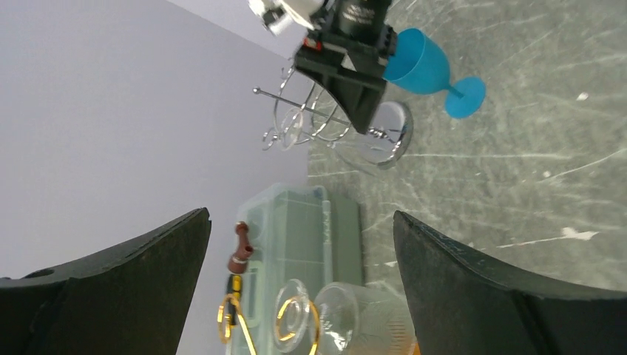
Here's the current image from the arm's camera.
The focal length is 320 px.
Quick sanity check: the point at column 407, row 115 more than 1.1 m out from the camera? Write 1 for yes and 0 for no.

0

